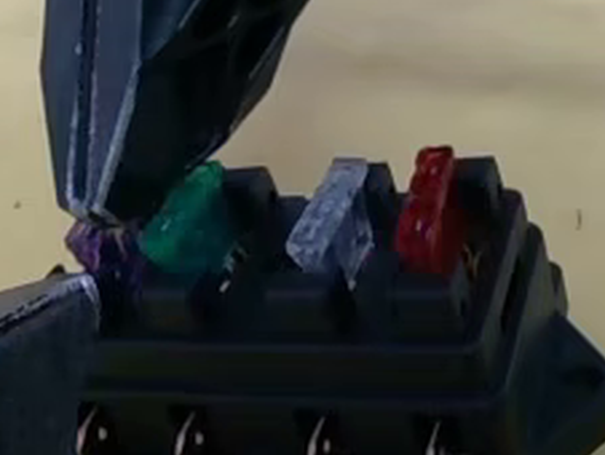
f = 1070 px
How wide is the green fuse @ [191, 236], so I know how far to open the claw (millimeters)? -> I'd put it at 11 mm.
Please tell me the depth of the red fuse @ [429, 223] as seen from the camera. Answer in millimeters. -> I'd estimate 129 mm.
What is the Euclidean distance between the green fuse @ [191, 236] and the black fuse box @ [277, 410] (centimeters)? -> Somewhere around 2.5 cm.
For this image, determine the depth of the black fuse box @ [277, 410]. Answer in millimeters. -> 134 mm from the camera.
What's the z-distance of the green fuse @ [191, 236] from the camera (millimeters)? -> The depth is 136 mm.
